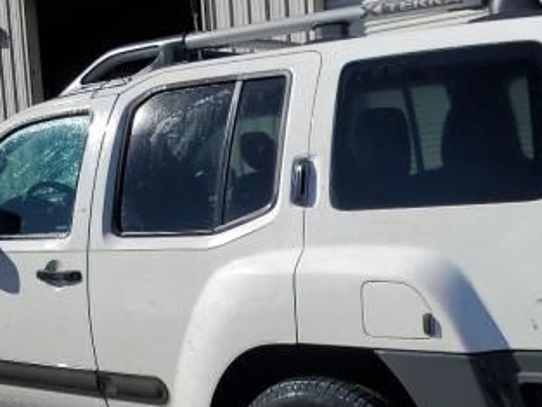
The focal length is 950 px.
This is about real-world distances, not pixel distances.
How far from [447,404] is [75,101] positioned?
2.17 m

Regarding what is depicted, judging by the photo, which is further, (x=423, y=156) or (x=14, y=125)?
(x=14, y=125)

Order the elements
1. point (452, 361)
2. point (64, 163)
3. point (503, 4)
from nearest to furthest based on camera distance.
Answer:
point (452, 361) < point (503, 4) < point (64, 163)

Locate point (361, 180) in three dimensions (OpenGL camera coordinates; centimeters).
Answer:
(30, 7, -322)

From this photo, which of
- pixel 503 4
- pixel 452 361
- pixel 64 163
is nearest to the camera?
pixel 452 361

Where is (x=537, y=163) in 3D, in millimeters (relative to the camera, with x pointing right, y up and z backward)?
(814, 120, -2911)

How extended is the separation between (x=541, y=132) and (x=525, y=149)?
7cm

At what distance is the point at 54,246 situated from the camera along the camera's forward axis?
3986mm

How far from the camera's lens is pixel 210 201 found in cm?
360

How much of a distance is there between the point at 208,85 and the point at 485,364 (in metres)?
1.58

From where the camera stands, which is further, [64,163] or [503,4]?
[64,163]

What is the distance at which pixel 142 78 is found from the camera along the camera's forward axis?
13.1 feet

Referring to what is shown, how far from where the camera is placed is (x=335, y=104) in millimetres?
3339

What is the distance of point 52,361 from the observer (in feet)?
13.2

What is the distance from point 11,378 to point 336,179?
1898 millimetres

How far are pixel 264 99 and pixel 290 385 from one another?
1062 millimetres

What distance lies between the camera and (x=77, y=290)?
3.89 meters

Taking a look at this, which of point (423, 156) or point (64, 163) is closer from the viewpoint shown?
point (423, 156)

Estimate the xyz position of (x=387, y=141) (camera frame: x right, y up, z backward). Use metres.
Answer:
(0.39, 0.21, -3.25)

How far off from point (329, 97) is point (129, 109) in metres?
1.00

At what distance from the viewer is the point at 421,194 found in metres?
3.08

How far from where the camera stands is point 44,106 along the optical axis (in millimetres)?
4332

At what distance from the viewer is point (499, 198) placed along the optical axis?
9.63 ft
